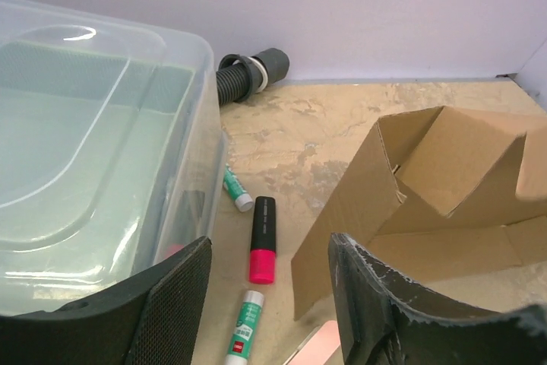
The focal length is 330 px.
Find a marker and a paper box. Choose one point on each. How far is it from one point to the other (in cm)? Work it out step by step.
Marker: pixel (264, 228), depth ~ 36.6 cm
Paper box: pixel (480, 216), depth ~ 38.1 cm
Offset in the image plane ~ 25.2 cm
Depth offset = 38.1 - 36.6 = 1.5 cm
Total distance = sqrt(offset in the image plane**2 + depth offset**2) = sqrt(25.2**2 + 1.5**2) = 25.2 cm
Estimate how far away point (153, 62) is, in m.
0.199
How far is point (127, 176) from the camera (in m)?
0.147
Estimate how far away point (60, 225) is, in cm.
12.6
